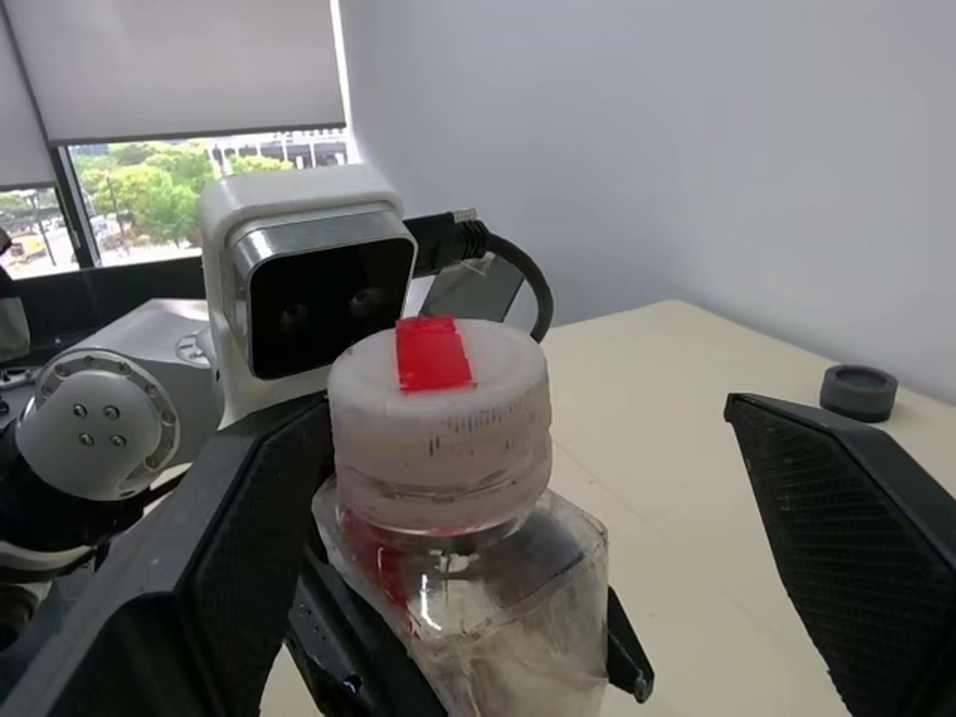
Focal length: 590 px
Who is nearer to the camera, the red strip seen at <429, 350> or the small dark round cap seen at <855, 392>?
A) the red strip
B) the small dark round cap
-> A) the red strip
